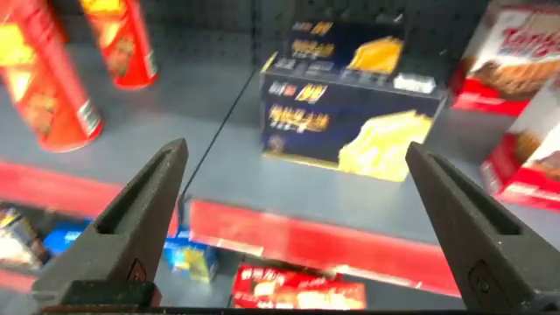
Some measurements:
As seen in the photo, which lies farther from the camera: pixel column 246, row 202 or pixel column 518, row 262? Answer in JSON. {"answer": "pixel column 246, row 202"}
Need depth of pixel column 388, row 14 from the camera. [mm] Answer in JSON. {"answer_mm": 406}
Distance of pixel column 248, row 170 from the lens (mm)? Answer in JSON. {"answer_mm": 318}
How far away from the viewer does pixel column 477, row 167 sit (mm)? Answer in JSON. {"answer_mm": 342}
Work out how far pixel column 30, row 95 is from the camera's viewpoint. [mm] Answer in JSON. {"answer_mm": 275}
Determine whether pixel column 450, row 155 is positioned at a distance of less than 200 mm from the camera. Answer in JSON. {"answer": false}
